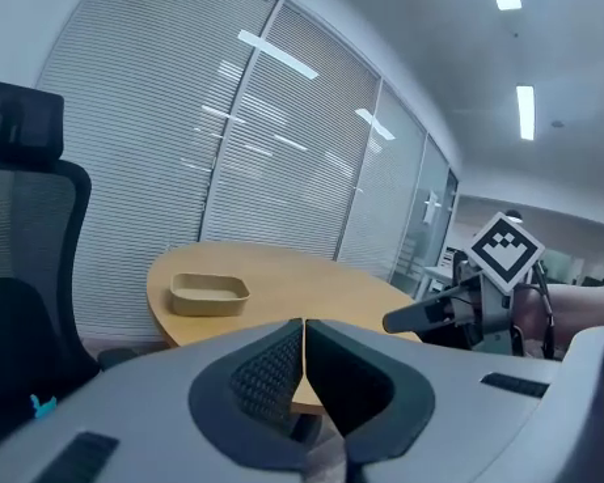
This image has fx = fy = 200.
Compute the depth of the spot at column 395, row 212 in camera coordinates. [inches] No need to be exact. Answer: 94 inches
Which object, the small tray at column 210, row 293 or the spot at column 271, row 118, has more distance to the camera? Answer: the spot at column 271, row 118
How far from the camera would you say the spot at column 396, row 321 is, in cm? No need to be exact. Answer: 22 centimeters
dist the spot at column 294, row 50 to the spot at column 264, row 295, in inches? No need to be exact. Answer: 66 inches
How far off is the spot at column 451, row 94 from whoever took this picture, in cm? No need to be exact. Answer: 219 centimeters
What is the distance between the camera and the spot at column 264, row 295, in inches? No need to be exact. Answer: 24 inches
